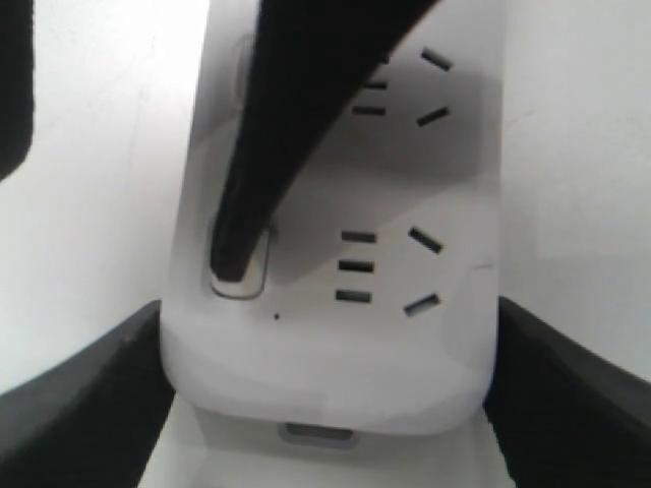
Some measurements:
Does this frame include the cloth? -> No.
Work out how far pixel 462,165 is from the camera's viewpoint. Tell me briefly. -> Depth: 10.9 cm.
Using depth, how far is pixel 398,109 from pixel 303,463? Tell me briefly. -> Around 8.9 cm, point to point.
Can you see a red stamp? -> No.
